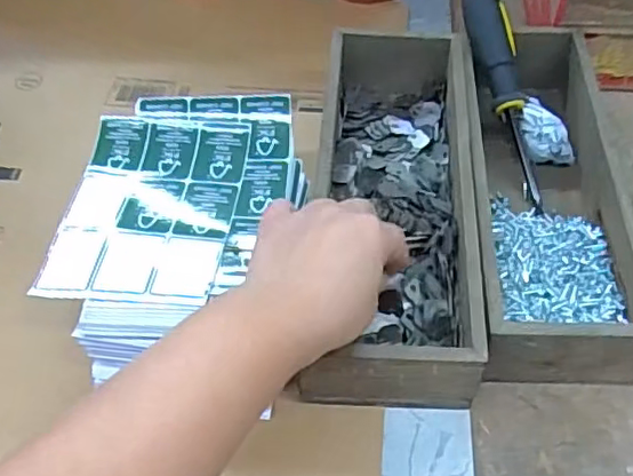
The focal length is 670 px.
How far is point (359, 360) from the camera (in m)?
0.423
